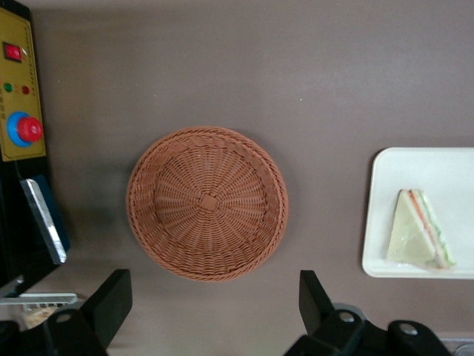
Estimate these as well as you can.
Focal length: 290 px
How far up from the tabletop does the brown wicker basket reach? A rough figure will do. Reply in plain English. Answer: The brown wicker basket stands 59 mm high.
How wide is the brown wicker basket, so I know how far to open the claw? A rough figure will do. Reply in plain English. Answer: The estimated width of the brown wicker basket is 289 mm.
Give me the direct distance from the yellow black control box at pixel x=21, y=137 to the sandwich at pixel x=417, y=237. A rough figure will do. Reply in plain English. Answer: From the yellow black control box at pixel x=21, y=137 to the sandwich at pixel x=417, y=237 it is 743 mm.
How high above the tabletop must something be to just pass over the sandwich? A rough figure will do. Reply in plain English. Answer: The top of the sandwich is 34 mm above the tabletop.
